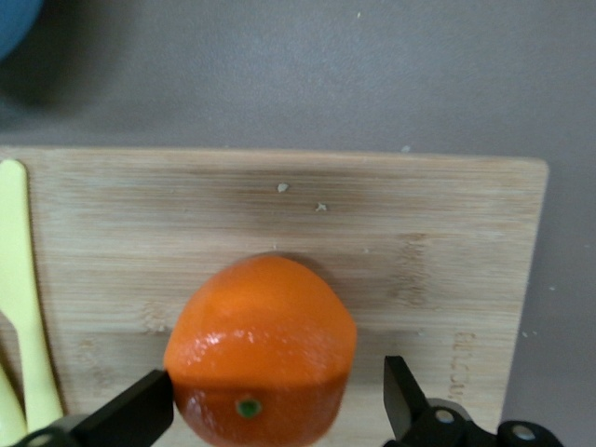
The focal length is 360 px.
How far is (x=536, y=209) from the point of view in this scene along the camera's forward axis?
0.527ft

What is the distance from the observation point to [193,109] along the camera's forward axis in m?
0.166

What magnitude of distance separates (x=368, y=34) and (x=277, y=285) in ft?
0.377

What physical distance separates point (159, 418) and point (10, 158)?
5.06 inches

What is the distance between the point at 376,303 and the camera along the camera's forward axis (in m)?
0.173

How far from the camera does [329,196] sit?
0.161 meters

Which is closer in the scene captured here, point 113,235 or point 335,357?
point 335,357

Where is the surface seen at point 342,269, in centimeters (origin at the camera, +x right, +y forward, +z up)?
(1.9, 16.9, -2.0)

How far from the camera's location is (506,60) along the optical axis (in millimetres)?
159

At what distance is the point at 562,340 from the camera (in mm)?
193

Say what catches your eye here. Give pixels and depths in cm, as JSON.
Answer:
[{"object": "yellow utensil", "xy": [21, 290], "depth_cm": 17.0}]

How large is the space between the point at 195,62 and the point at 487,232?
15.3 centimetres

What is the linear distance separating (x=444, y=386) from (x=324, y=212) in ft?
0.364

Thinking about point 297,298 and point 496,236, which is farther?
point 496,236

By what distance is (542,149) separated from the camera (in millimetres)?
168

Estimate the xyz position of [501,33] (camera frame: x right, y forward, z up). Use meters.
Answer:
(0.088, 0.156, 0.085)

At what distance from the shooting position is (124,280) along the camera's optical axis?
172 millimetres
